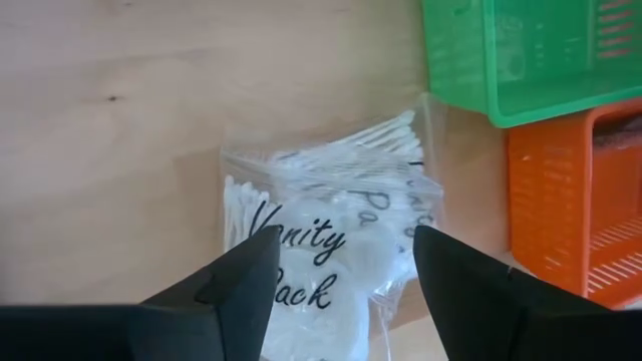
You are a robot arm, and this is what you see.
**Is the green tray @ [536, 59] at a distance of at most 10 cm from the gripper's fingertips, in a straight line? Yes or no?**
no

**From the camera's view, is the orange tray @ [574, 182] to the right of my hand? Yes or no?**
yes

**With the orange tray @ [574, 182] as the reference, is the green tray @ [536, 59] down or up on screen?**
up

